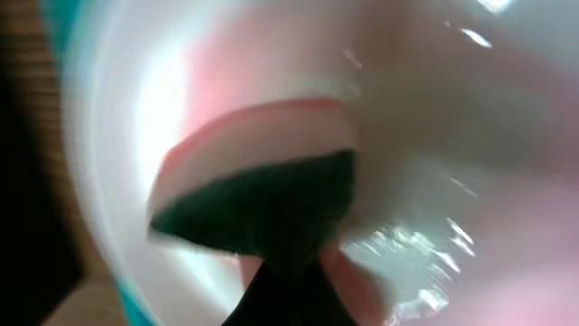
Q1. Which object has the greater depth, pixel <149, 267> or pixel <425, 157>?
A1. pixel <149, 267>

Q2. Which sits further from the lens, pixel <62, 115> or pixel <145, 275>?
A2. pixel <145, 275>

Q3. how far apart pixel <149, 267> and the white plate at <113, 163>
A3. 0.052 meters

Q4. If you measured from the camera, would the white plate at <113, 163> or pixel <466, 250> be closer?
A4. pixel <466, 250>

Q5. What's farther from the viewpoint: pixel <533, 292> or pixel <124, 249>?
A5. pixel <124, 249>

